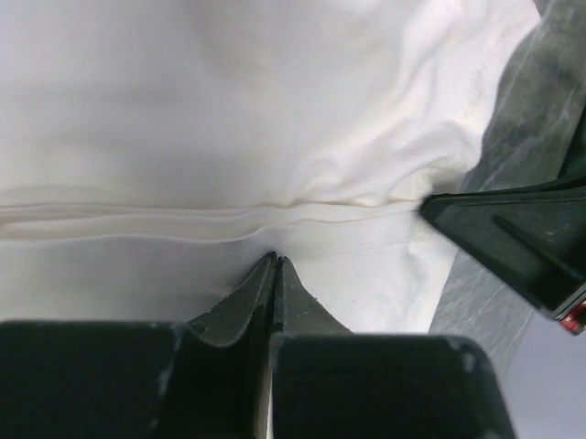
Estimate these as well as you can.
Looking through the camera, the surface at (245, 59) is about 11.8 centimeters away.
Looking through the camera, the surface at (38, 32) is about 8.6 centimeters away.
Looking through the camera, the surface at (201, 273) is about 13.7 centimeters away.
